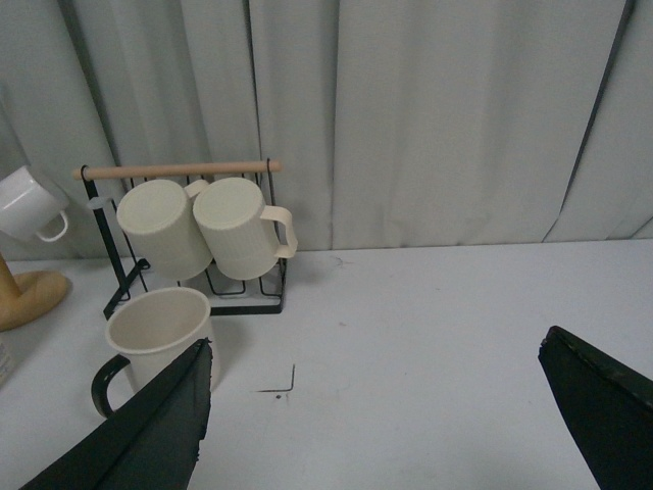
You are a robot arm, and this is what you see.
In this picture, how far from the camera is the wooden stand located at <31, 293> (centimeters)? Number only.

55

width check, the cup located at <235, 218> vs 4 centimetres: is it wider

yes

